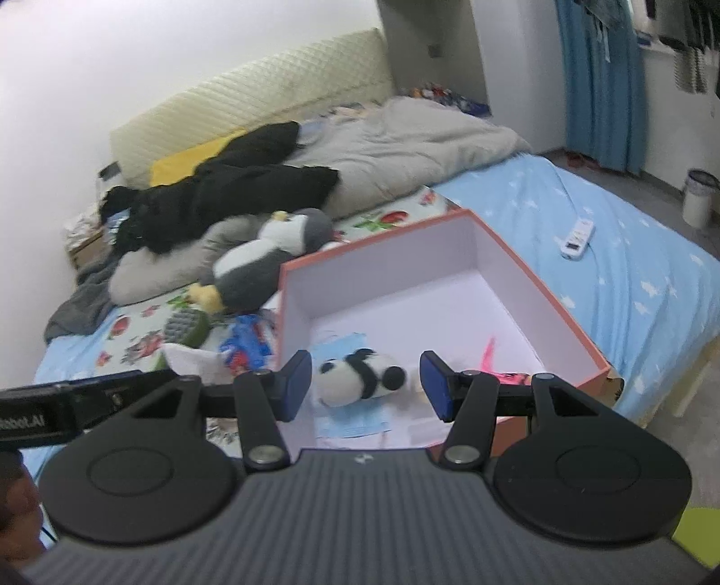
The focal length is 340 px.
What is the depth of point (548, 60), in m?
1.607
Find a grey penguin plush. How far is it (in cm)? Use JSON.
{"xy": [243, 279], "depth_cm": 55.4}
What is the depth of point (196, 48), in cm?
148.4
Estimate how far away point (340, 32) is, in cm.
167.7
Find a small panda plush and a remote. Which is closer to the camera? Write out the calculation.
Small panda plush: pixel (363, 374), depth ≈ 38.1 cm
Remote: pixel (573, 246), depth ≈ 51.9 cm
Comparison: 38.1 < 51.9
Closer to the camera: small panda plush
